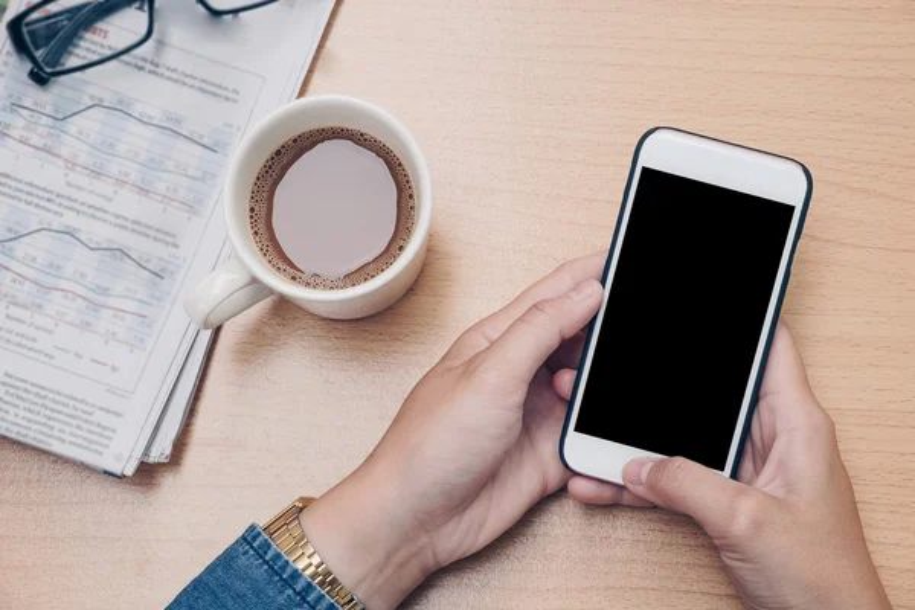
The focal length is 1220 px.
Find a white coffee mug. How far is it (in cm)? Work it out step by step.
Pixel: (249, 261)
Endpoints: (218, 325), (392, 118)
Size in the image = sqrt((392 - 218)**2 + (325 - 118)**2) = 270 px
Actual size ~ 10.5 cm
Distance from the camera = focal length * actual size / size in the image = 1220 * 10.5 / 270 = 47.4 cm
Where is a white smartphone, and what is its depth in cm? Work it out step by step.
Pixel: (685, 305)
Endpoints: (621, 482), (737, 147)
Size in the image = sqrt((737 - 621)**2 + (482 - 147)**2) = 355 px
Actual size ~ 14.2 cm
Distance from the camera = focal length * actual size / size in the image = 1220 * 14.2 / 355 = 48.8 cm
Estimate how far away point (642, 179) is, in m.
0.49
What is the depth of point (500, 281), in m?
0.52
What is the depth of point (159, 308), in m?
0.52
